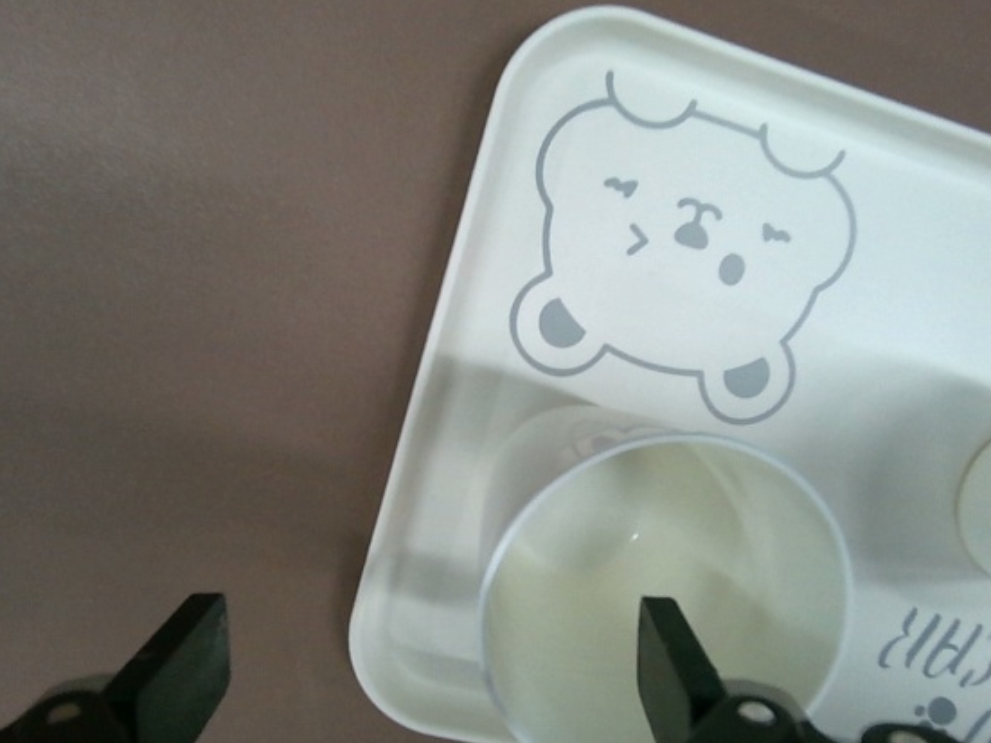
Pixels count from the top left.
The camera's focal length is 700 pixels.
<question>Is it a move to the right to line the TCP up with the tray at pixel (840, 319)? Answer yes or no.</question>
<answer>Yes</answer>
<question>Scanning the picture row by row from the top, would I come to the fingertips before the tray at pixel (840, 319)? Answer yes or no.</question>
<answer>No</answer>
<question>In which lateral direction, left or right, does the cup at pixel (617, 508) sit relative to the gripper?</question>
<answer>Right</answer>
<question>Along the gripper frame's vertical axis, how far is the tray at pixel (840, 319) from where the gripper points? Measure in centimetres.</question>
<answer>7.3 centimetres up</answer>
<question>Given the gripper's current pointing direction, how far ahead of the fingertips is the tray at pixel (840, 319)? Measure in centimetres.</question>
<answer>Around 6.3 centimetres</answer>
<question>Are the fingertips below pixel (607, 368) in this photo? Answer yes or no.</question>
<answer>Yes</answer>
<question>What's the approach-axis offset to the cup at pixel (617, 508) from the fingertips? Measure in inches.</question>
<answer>Around 2.3 inches</answer>
